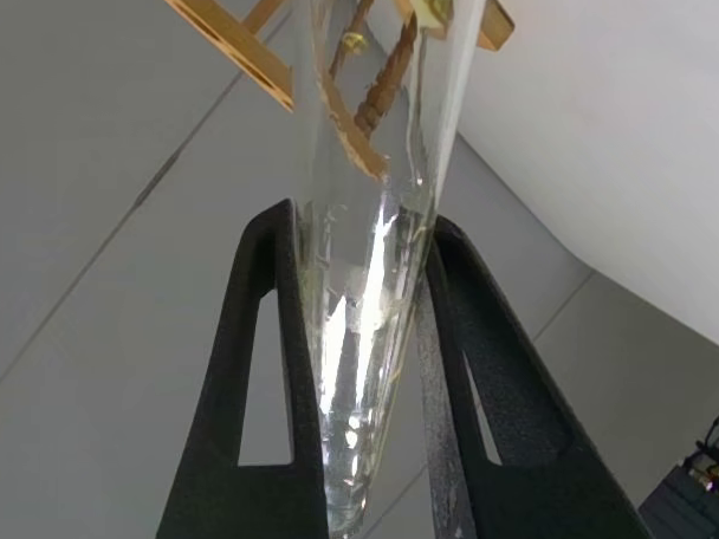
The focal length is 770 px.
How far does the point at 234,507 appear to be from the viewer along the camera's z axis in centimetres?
7.7

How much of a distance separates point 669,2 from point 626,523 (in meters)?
0.196

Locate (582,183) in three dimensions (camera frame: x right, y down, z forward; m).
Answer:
(0.136, -0.053, 0.480)

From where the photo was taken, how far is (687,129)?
0.977ft

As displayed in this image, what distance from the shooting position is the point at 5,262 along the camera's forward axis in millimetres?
491

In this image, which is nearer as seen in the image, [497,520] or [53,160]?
[497,520]

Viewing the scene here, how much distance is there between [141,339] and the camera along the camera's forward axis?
56.3 cm

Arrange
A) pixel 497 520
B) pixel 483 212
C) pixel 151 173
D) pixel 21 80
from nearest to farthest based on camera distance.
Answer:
pixel 497 520 → pixel 21 80 → pixel 151 173 → pixel 483 212

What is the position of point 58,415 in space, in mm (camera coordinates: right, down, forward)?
(-225, 109, 554)

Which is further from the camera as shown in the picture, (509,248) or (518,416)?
(509,248)

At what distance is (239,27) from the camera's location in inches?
10.59

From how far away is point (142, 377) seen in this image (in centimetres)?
57.6

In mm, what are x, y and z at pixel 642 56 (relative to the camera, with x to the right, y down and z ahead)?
(98, -75, 272)

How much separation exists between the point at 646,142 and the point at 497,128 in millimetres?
175

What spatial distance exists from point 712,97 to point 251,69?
0.539 feet

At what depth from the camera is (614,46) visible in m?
0.280

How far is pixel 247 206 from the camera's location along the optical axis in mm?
564

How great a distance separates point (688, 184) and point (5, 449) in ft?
1.581

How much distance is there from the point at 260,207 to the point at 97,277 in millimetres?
130

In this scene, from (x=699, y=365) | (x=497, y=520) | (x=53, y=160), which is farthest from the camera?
(x=699, y=365)

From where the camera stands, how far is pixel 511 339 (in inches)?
3.89

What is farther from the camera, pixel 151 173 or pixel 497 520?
pixel 151 173

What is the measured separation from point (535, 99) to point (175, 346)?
32.9 centimetres
